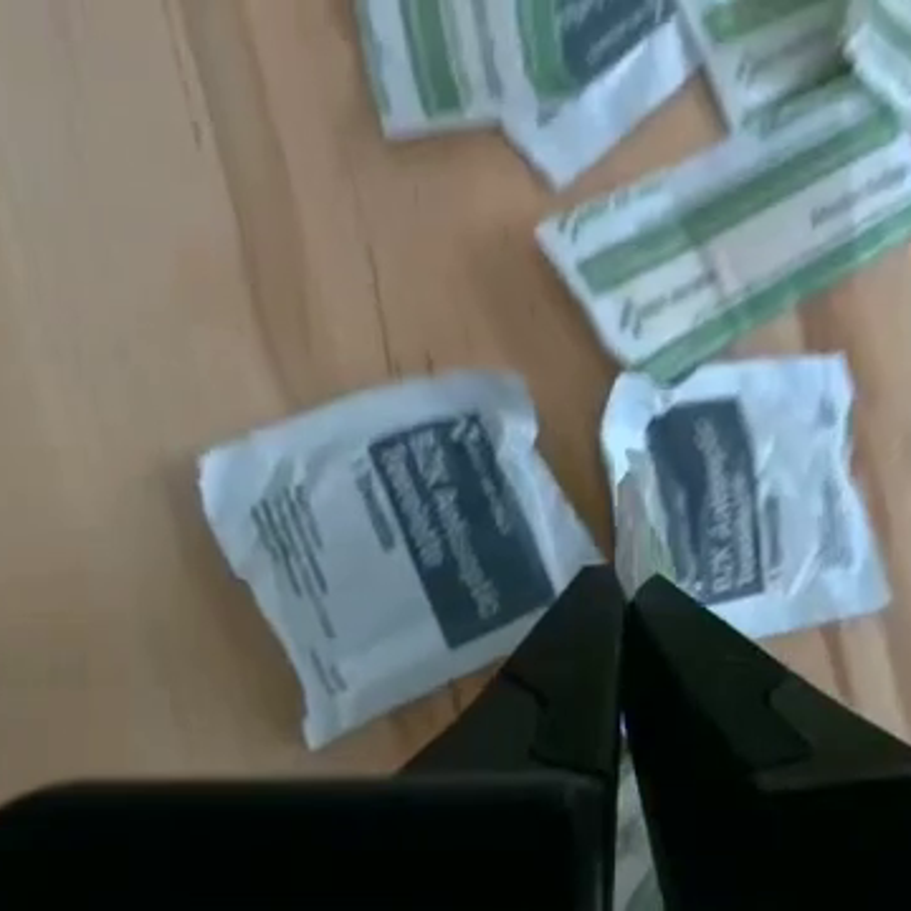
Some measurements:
Which way does the green-and-white strip packet near (x=694, y=254) travel if it's shoved inward, toward the photo's middle, left or right?
=> left
Moving your eyes downward from the top of the picture, which do you hit first: the white packet near (x=408, y=545) or the green-and-white strip packet near (x=694, y=254)?
=> the green-and-white strip packet
If the white packet near (x=408, y=545) were exchanged with the green-and-white strip packet near (x=694, y=254), would the white packet near (x=408, y=545) have to travel rightward in the camera's view?
=> yes
